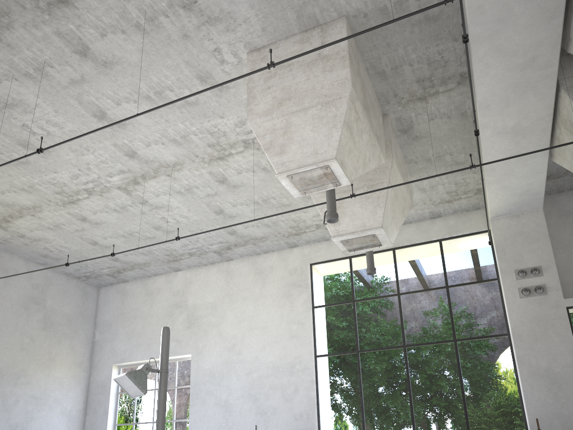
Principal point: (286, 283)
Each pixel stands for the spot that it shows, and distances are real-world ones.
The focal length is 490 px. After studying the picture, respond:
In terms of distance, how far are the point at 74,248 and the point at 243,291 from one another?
6.13 metres

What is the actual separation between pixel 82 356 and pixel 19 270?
4191 mm

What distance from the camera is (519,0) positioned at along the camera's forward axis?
749 cm

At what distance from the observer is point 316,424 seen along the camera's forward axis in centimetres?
1548

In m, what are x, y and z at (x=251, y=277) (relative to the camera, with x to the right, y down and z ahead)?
(-1.29, -0.22, 18.14)

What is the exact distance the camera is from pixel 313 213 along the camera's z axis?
50.4 feet

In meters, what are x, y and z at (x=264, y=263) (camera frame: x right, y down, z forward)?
(-0.79, -0.73, 18.08)

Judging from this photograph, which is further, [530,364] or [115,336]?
[115,336]

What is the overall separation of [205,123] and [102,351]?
12311mm

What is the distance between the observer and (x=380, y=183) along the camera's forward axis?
10.6 meters

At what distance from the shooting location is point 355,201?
35.1 feet

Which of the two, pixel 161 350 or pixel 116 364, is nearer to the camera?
pixel 161 350

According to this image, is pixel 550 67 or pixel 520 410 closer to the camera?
pixel 550 67

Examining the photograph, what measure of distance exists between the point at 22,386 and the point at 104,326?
4.13 m

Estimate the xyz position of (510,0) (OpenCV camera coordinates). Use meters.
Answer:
(3.41, -4.30, 7.48)

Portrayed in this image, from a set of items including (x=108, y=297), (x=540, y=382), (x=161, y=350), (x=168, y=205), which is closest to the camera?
(x=161, y=350)

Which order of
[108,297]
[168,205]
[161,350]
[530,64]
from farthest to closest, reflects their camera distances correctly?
[108,297] → [168,205] → [530,64] → [161,350]

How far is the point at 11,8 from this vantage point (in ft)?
26.9

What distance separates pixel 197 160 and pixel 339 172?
5644 mm

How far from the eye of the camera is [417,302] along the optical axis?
109 ft

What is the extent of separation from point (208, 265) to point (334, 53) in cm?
1183

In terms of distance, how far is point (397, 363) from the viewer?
1045 inches

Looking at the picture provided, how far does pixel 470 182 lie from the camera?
547 inches
